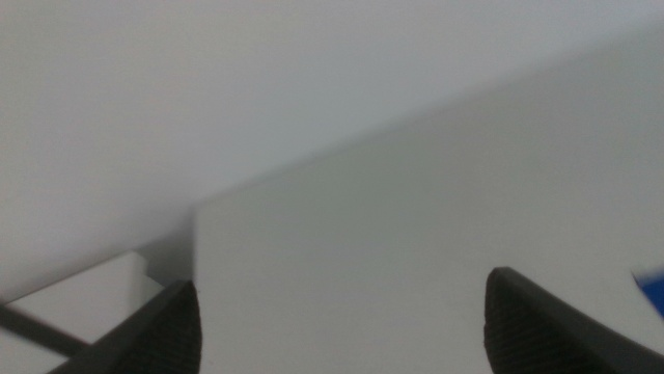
Operator: Give the 3D distance separating the spot at pixel (601, 209) and the spot at pixel (256, 47).
Robot: about 402 millimetres
Operator: Determine the distance from the spot at pixel (415, 214) to the spot at pixel (610, 176).
Robot: about 203 millimetres
Operator: Tell me the distance from the viewpoint to the spot at pixel (256, 47).
Robot: about 540 millimetres
